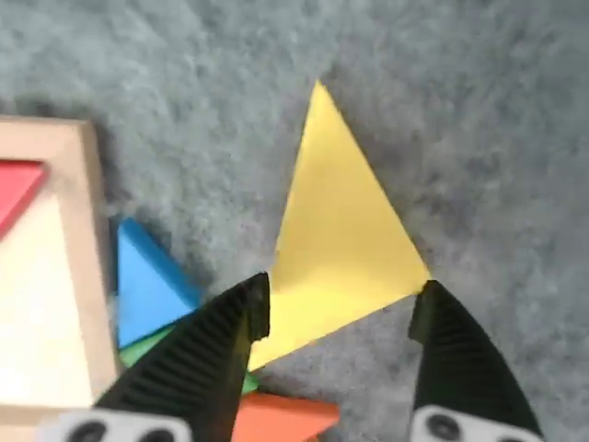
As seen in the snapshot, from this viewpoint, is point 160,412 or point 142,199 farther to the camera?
point 142,199

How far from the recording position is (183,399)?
81 mm

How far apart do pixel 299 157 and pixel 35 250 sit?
0.086 metres

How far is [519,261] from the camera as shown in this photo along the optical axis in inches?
4.97

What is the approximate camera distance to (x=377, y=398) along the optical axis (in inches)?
5.98

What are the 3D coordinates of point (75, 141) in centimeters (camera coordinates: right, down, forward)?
(-5.5, -1.9, 10.8)

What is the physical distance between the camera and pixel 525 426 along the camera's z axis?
7.4 cm

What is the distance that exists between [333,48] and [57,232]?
0.310 feet

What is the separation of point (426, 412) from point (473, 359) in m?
0.022

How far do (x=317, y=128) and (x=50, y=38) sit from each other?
0.233 feet

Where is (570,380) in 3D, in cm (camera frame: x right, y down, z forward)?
(9.7, 5.7, 14.4)

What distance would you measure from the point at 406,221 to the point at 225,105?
0.061 m

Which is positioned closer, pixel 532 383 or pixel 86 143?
pixel 86 143

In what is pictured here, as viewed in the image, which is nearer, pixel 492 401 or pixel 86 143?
pixel 492 401

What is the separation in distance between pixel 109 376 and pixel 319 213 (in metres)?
0.091

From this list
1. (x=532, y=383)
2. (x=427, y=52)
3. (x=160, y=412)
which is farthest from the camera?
(x=532, y=383)

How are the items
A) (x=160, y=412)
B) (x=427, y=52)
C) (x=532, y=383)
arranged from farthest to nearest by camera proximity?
(x=532, y=383) > (x=427, y=52) > (x=160, y=412)

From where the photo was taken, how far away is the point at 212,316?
10.2cm

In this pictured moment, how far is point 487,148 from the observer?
0.371ft

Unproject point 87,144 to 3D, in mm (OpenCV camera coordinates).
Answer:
(-53, -19, 111)

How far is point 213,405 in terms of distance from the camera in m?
0.080

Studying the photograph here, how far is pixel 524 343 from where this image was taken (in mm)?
138

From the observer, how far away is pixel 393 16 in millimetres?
101
